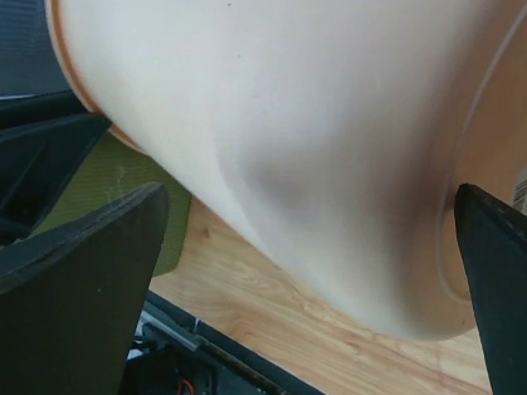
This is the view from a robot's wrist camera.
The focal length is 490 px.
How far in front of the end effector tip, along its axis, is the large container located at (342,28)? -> around 20 millimetres
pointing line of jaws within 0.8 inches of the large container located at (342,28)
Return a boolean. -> false
